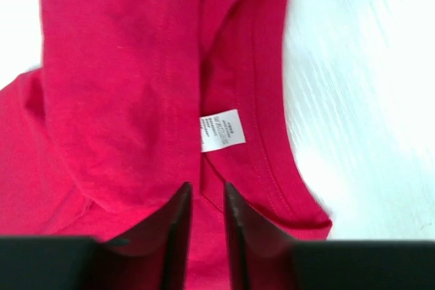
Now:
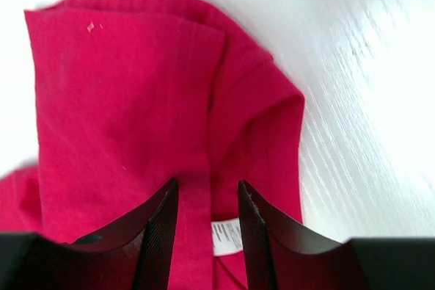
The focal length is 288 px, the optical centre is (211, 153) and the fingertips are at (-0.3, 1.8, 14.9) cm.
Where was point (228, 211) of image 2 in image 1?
[217, 105]
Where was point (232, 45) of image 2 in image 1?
out of view
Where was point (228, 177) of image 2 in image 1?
[217, 67]
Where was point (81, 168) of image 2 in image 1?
[80, 55]
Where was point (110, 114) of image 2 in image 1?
out of view
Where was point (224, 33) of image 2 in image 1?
out of view
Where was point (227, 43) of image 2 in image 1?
out of view
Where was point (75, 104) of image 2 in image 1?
out of view
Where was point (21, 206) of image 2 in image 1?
[26, 105]
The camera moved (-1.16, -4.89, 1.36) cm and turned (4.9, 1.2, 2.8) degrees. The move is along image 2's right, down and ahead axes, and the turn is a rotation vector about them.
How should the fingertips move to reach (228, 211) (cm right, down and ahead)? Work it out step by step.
In image 1: (217, 105)
Lens distortion: small
Without the rotation = (217, 105) rotated by (-4.9, -1.2, -2.8) degrees = (209, 130)
Shift in y = 130 − 211 = -81 px
Pixels from centre = 130 − 153 = -23 px
Depth = (focal length × move down − pixels from centre × move ahead) / shift = (288 × (-4.89) − (-23) × 1.36) / (-81) = (-1408.32 − (-31.28)) / (-81) = -1377.04 / (-81) = 17.0 cm
Right of the camera = (x − centre x) × depth / focal length = (228 − 211) × 17.0 / 288 = 1.0 cm
Down from the camera = (y − centre y) × depth / focal length = (211 − 153) × 17.0 / 288 = 3.4 cm
Offset = (right, down, depth) − fingertips = (1.0, 3.4, 17.0) − (-0.3, 1.8, 14.9) = (1.3, 1.6, 2.1) cm
Between the fingers? no
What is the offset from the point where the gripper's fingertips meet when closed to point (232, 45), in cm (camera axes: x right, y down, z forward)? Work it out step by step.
In image 1: out of view, so can't triangulate
Depth ≈ 13.8 cm
Right of the camera = (x − centre x) × depth / focal length = (232 − 211) × 13.8 / 288 = 1.0 cm
Down from the camera = (y − centre y) × depth / focal length = (45 − 153) × 13.8 / 288 = -5.2 cm
Offset = (right, down, depth) − fingertips = (1.0, -5.2, 13.8) − (-0.3, 1.8, 14.9) = (1.3, -7.0, -1.1) cm
Between the fingers? no
